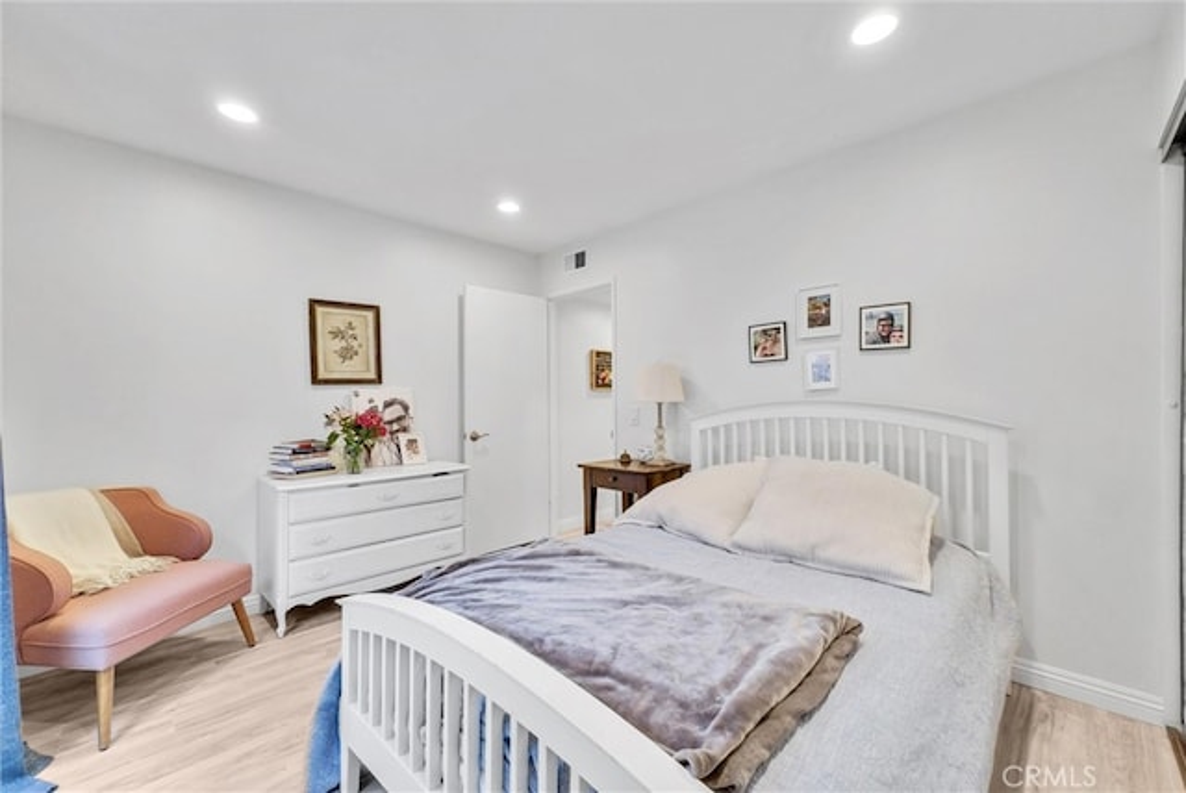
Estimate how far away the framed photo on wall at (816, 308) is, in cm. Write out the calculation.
Edges: (819, 286), (819, 338)
Actual size ≈ 26.7 cm
Size in the image = 338 − 286 = 52 px
Focal length ≈ 510 px
Depth = focal length × actual size ÷ size in the image = 510 × 26.7 ÷ 52 = 261.9 cm
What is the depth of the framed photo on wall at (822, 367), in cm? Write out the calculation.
Edges: (820, 349), (820, 390)
Actual size ≈ 21.5 cm
Size in the image = 390 − 349 = 41 px
Depth = focal length × actual size ÷ size in the image = 510 × 21.5 ÷ 41 = 267.4 cm
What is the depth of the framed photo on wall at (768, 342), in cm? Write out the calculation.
Edges: (768, 322), (768, 362)
Actual size ≈ 22.5 cm
Size in the image = 362 − 322 = 40 px
Depth = focal length × actual size ÷ size in the image = 510 × 22.5 ÷ 40 = 286.9 cm
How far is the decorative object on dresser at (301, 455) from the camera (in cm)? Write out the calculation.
Edges: (268, 462), (330, 453)
Actual size ≈ 35.7 cm
Size in the image = √((330 − 268)² + (462 − 453)²) = 63 px
Depth = focal length × actual size ÷ size in the image = 510 × 35.7 ÷ 63 = 289.0 cm
